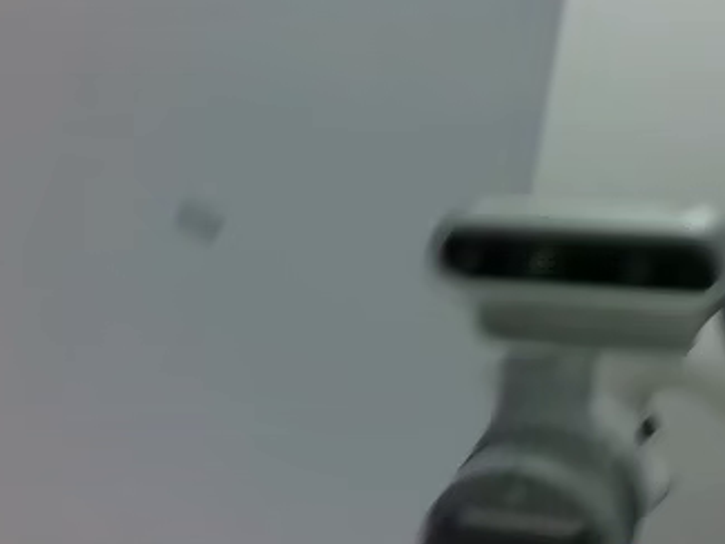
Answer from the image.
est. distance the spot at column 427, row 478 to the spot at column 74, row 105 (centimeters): 32.5
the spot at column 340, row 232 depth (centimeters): 84.6
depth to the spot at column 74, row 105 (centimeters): 86.7
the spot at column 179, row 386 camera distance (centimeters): 85.8
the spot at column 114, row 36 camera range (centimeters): 86.3
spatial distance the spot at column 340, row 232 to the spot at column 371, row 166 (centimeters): 4.6
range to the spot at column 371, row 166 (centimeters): 84.3
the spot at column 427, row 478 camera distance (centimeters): 83.8
